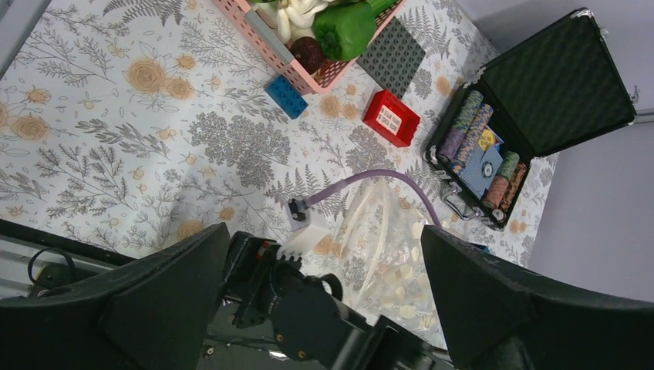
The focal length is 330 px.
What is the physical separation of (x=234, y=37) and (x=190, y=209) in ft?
0.856

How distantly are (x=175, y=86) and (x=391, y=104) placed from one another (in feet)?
1.212

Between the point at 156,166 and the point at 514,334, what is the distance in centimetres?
46.5

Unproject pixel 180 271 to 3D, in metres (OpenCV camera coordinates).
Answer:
(-0.045, 0.025, 0.100)

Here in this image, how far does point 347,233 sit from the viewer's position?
0.602m

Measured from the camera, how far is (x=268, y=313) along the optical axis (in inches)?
13.63

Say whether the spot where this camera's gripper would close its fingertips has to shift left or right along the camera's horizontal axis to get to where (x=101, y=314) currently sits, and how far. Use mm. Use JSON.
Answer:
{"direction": "left", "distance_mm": 43}

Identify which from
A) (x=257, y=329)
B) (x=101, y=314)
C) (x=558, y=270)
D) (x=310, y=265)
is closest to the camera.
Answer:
(x=101, y=314)

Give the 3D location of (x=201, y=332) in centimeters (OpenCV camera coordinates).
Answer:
(-4.5, 5.2, 11.8)

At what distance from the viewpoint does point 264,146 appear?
0.519m

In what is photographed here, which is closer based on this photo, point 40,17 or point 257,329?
point 40,17

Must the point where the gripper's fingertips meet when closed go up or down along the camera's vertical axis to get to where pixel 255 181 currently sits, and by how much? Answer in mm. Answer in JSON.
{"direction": "up", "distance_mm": 30}

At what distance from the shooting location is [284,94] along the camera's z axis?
510mm

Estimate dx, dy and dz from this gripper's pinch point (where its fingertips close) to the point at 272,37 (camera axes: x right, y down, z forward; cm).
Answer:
(-7.1, -21.6, 28.1)

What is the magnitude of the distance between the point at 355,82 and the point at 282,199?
0.820ft

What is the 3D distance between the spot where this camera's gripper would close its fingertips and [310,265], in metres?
0.434

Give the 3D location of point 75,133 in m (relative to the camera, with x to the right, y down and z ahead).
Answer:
(-0.308, -0.067, 0.400)

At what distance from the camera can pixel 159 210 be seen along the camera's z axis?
0.449 m

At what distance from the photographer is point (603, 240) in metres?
0.826

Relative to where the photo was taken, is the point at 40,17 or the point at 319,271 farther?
the point at 319,271

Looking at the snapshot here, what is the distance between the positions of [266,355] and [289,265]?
0.827ft

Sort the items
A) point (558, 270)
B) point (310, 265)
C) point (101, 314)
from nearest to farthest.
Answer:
1. point (101, 314)
2. point (310, 265)
3. point (558, 270)

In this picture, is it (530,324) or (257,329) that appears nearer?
(530,324)

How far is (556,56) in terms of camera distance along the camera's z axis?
2.112 ft

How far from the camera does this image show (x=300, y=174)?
0.551 m

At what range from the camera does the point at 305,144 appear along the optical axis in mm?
553

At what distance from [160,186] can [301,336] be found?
30.9cm
